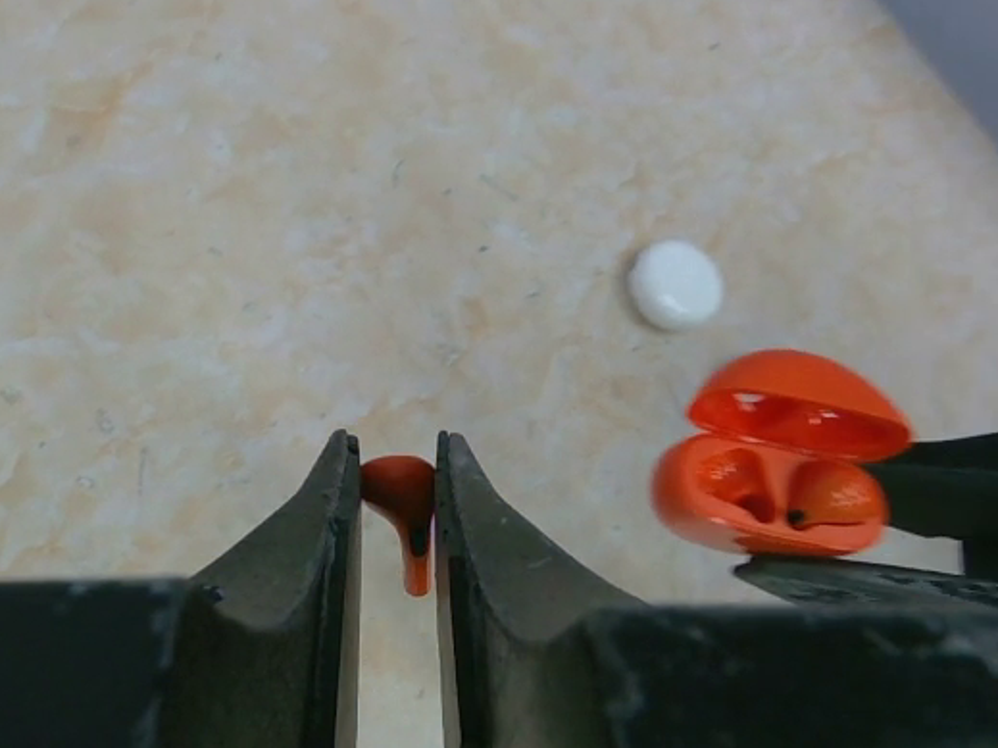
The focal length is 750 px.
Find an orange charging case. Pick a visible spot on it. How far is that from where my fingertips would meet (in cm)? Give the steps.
Where the fingertips would meet: pixel (403, 454), depth ≈ 14.9 cm
Orange charging case: pixel (770, 481), depth ≈ 16.2 cm
Forward = object depth - fingertip depth = 16.2 - 14.9 = 1.3 cm
Right of the fingertips ≈ 8.0 cm
Down from the fingertips ≈ 0.8 cm
Distance = sqrt(forward^2 + right^2 + down^2) = sqrt(1.3^2 + 8.0^2 + 0.8^2) = 8.1 cm
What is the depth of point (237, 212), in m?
0.352
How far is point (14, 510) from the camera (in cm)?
28.5
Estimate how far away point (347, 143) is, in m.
0.381
